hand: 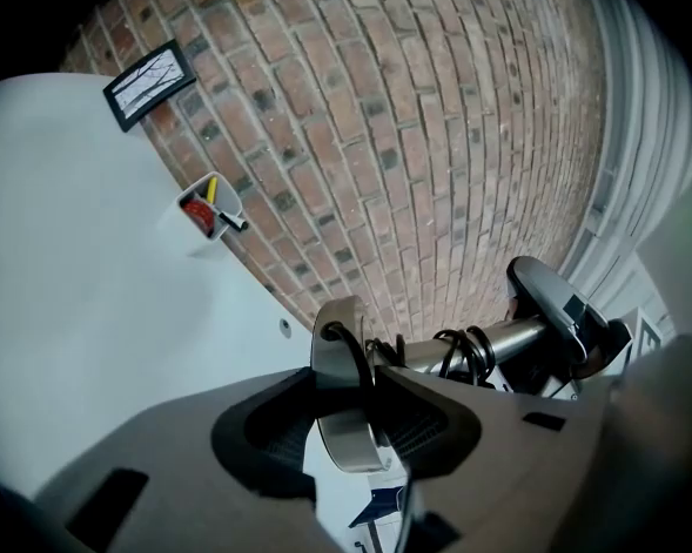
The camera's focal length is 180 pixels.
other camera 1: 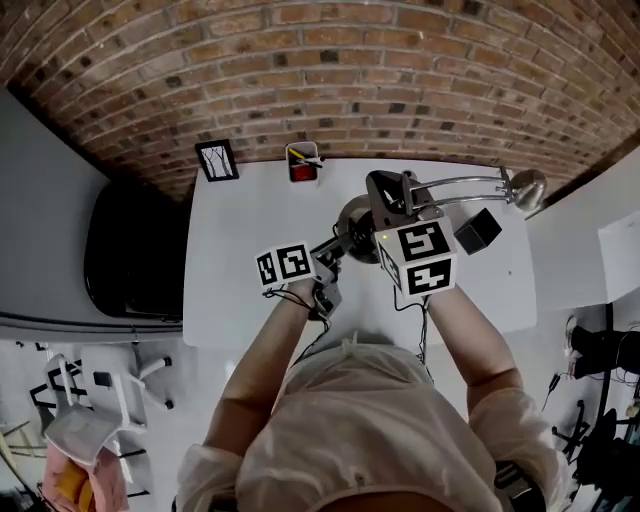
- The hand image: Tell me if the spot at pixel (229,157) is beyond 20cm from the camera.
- Yes.
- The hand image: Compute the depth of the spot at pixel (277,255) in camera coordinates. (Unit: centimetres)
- About 42.2cm.
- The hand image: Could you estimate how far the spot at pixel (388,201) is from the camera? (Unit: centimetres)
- Somewhere near 39.0cm.
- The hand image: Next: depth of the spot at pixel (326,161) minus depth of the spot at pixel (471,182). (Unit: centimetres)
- Approximately -7.5cm.
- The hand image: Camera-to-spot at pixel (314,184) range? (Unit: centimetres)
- It's 33.6cm away.
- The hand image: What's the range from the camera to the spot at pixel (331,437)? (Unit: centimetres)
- Looks like 8.3cm.
